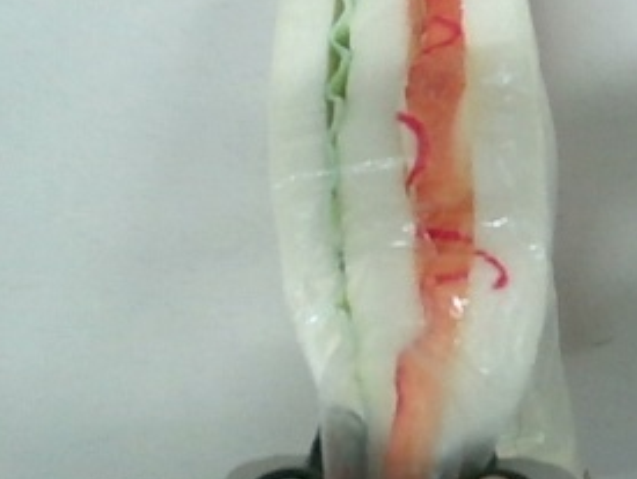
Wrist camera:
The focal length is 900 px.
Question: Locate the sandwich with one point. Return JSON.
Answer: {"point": [415, 237]}

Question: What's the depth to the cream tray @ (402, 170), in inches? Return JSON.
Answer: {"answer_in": null}

